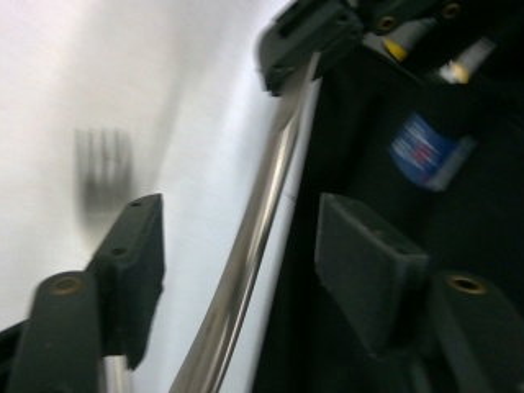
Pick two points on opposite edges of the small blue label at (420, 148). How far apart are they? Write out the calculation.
Physical size ~ 4.5 cm
Endpoints: (399, 135), (456, 170)
Size in pixels = sqrt((456 - 399)**2 + (170 - 135)**2) = 67 px
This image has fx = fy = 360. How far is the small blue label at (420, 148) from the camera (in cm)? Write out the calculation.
Distance = focal length * physical size / size in pixels = 360 * 4.5 / 67 = 24.2 cm
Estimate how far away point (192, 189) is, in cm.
18.6
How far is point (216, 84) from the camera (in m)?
0.199
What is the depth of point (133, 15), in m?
0.189
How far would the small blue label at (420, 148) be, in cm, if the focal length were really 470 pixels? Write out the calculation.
Distance = focal length * physical size / size in pixels = 470 * 4.5 / 67 = 31.6 cm
